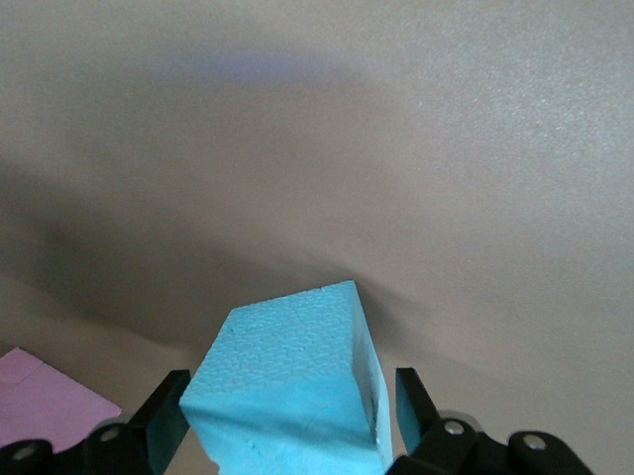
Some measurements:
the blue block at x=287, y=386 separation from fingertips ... 5.5 cm.
